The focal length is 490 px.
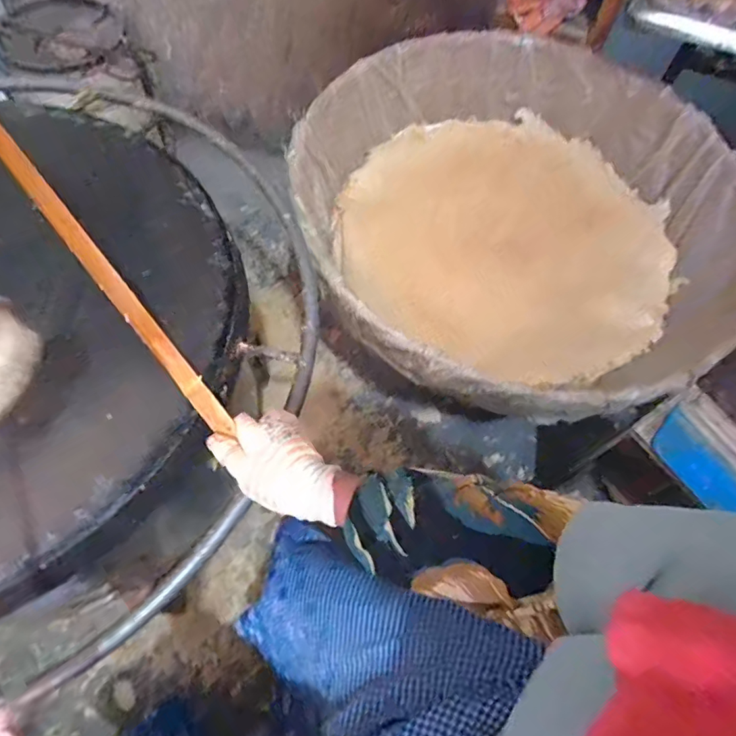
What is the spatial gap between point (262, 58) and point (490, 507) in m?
1.29

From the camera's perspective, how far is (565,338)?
0.84 m

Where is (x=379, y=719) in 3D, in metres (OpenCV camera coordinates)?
(0.010, 0.320, 0.447)

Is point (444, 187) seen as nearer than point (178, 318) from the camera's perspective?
No

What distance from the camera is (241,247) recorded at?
128.5cm

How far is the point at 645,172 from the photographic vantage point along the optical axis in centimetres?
105.4

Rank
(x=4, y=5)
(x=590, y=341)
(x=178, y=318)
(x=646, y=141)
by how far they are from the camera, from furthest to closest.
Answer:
(x=4, y=5)
(x=646, y=141)
(x=590, y=341)
(x=178, y=318)

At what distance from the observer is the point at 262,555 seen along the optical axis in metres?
0.94

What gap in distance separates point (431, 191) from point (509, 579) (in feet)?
2.71

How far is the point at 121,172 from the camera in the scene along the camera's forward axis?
62.2cm

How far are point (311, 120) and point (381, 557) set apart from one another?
0.72m

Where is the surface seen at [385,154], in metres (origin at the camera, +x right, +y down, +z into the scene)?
(0.035, -0.433, 0.994)

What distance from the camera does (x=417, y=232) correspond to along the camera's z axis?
3.195 ft

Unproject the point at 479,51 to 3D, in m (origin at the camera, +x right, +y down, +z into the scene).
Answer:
(0.235, -0.667, 1.035)

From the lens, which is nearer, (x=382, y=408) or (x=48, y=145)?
(x=48, y=145)

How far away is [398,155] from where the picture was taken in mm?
998

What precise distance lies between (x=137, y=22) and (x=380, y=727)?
1.52 metres

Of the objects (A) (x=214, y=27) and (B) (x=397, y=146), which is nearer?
(B) (x=397, y=146)

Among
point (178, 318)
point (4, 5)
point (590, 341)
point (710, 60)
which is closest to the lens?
point (178, 318)

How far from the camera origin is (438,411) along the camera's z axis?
1105 millimetres

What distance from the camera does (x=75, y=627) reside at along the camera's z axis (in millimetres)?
863

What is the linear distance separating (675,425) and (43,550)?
2.597ft

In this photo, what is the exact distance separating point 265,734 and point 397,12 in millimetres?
1447
